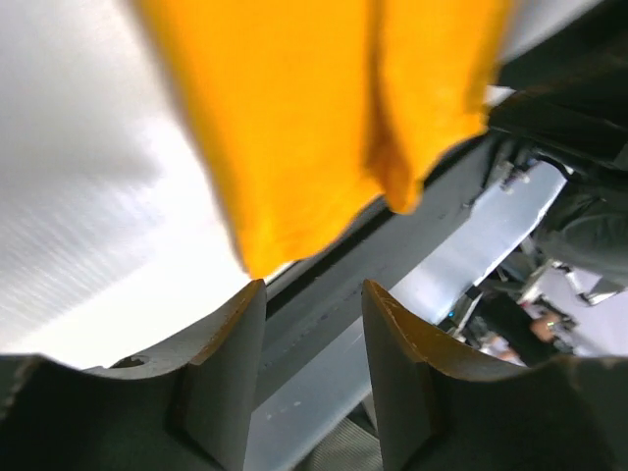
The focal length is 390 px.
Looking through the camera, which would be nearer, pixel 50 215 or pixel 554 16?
pixel 50 215

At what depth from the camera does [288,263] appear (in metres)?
0.251

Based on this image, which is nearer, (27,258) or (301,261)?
(27,258)

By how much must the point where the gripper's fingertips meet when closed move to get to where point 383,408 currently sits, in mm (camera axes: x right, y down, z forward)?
(22, 28, -41)

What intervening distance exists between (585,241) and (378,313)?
1.848m

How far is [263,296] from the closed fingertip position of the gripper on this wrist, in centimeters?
1.7

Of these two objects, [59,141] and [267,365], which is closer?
[59,141]

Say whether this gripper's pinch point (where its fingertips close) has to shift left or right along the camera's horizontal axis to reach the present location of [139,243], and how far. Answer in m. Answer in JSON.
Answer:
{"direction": "left", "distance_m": 0.068}

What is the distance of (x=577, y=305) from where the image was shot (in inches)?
123.57

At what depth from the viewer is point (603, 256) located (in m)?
1.557

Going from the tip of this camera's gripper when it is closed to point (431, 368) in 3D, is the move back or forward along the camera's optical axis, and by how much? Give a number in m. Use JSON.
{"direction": "back", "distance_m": 0.082}

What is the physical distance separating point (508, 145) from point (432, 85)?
20.8 centimetres

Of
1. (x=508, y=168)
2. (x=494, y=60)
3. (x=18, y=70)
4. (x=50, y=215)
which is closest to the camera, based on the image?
(x=18, y=70)

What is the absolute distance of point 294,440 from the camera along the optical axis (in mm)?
557

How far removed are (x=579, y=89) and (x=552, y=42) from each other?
0.168 ft

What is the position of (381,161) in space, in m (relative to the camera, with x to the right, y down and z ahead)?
(0.040, -0.048, 0.222)

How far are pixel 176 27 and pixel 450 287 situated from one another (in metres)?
0.623

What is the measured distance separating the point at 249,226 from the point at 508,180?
0.376 meters

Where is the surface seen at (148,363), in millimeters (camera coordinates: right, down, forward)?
(-30, 22, 72)

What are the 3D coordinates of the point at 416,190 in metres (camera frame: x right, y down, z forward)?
(0.060, -0.031, 0.221)

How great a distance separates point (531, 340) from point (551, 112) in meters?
2.856

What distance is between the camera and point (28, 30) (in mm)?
94

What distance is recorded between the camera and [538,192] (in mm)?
693

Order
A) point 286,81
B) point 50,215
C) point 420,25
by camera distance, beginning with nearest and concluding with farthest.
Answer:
point 50,215 → point 286,81 → point 420,25

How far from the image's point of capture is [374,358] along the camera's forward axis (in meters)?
0.125

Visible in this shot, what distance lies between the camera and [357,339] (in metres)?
0.458

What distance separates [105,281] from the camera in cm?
15.7
